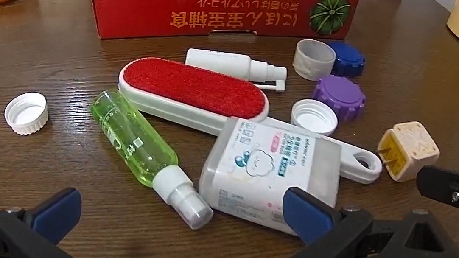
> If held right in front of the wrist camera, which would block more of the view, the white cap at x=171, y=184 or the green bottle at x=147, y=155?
the green bottle
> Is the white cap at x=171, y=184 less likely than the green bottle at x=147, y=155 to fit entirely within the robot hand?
no
